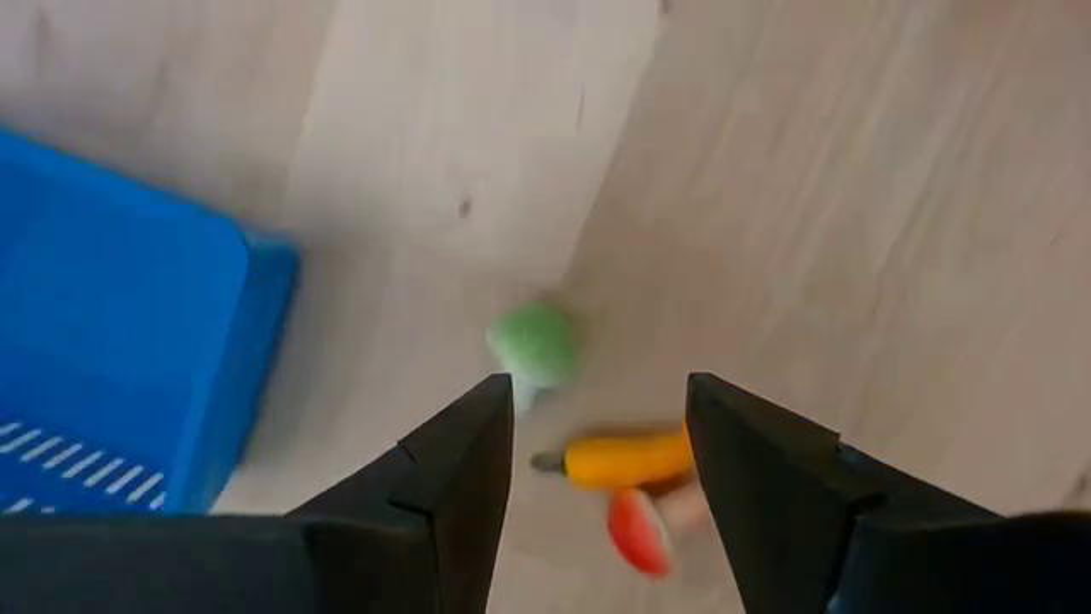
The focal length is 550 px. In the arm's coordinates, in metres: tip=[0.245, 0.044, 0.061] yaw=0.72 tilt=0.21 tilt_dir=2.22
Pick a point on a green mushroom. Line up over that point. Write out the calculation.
Green mushroom: at (532, 341)
Going straight down, the gripper lands at: (581, 346)
Error right in the image ≈ -0.014 m
Error up in the image ≈ 0.005 m
Image right, in the arm's axes = (cos(yaw), sin(yaw)) = (cos(0.72), sin(0.72)) = (0.752, 0.659)
Image up, in the arm's axes = (-sin(yaw), cos(yaw)) = (-0.659, 0.752)
Move = error right × image right + error up × image up = -0.014 × (0.752, 0.659) + 0.005 × (-0.659, 0.752) = (-0.014, -0.005) m
Target = tip + move = (0.245, 0.044) + (-0.014, -0.005) = (0.231, 0.039) m
Distance to move = √((-0.014)² + (-0.005)²) = 0.015 m
Already lined up (within 0.02 m)? 0.015 < 0.02, so yes
